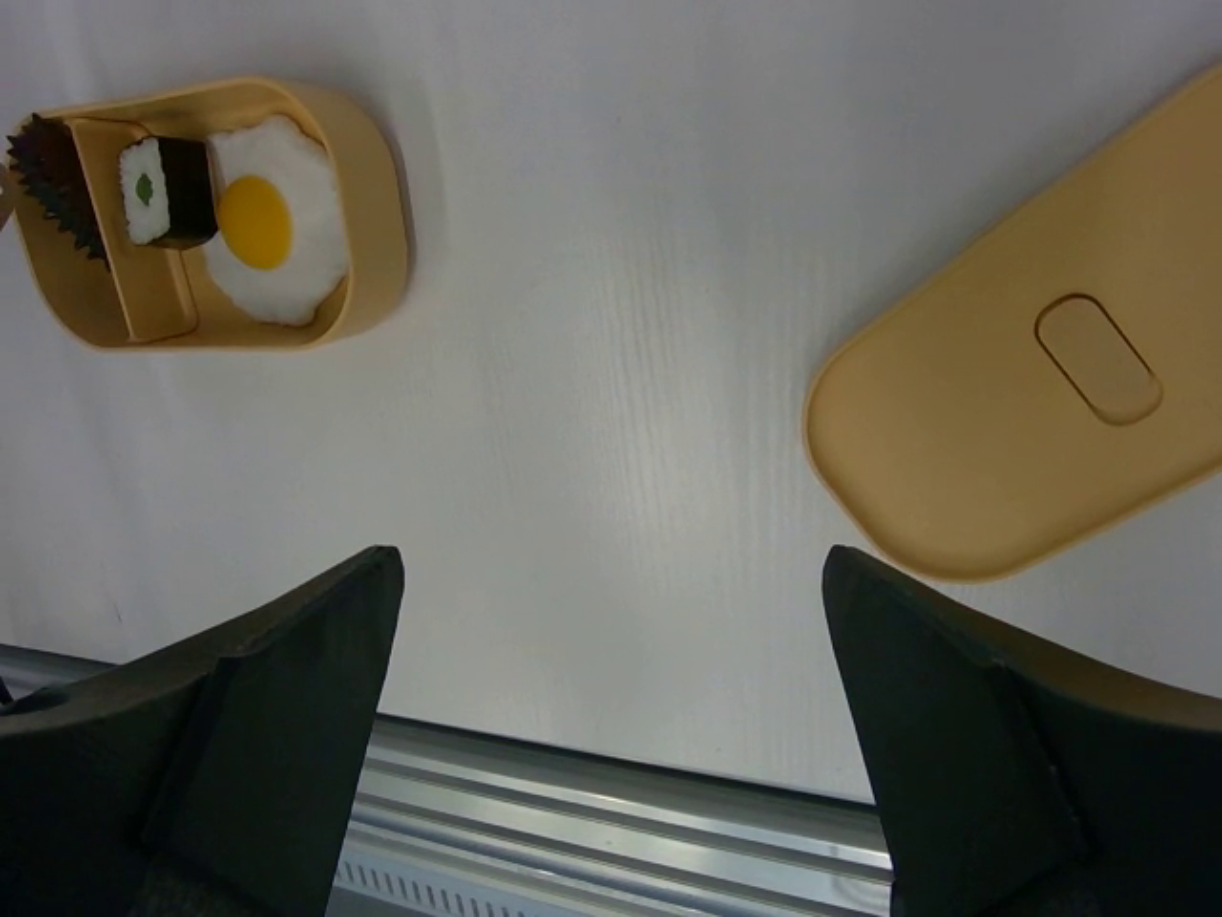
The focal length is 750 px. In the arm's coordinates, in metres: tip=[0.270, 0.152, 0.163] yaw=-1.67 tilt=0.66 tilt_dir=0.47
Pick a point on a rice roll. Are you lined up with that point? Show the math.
Rice roll: at (163, 170)
Spot straight below the gripper: (767, 397)
Gap right in the image ≈ -0.248 m
Gap up in the image ≈ 0.085 m
Image right, in the arm's axes = (cos(yaw), sin(yaw)) = (cos(-1.67), sin(-1.67)) = (-0.099, -0.995)
Image up, in the arm's axes = (-sin(yaw), cos(yaw)) = (0.995, -0.099)
Move = gap right × image right + gap up × image up = -0.248 × (-0.099, -0.995) + 0.085 × (0.995, -0.099) = (0.109, 0.238) m
New position = tip + move = (0.270, 0.152) + (0.109, 0.238) = (0.379, 0.390) m
Length of the move = √(0.109² + 0.238²) = 0.262 m
Lined up (within 0.02 m)? 0.262 ≥ 0.02, so no
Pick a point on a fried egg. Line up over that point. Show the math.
Fried egg: at (277, 253)
Spot straight below the gripper: (767, 397)
Gap right in the image ≈ -0.214 m
Gap up in the image ≈ 0.051 m
Image right, in the arm's axes = (cos(yaw), sin(yaw)) = (cos(-1.67), sin(-1.67)) = (-0.099, -0.995)
Image up, in the arm's axes = (-sin(yaw), cos(yaw)) = (0.995, -0.099)
Move = gap right × image right + gap up × image up = -0.214 × (-0.099, -0.995) + 0.051 × (0.995, -0.099) = (0.072, 0.208) m
New position = tip + move = (0.270, 0.152) + (0.072, 0.208) = (0.342, 0.360) m
Length of the move = √(0.072² + 0.208²) = 0.220 m
Already lined up (within 0.02 m)? 0.220 ≥ 0.02, so no
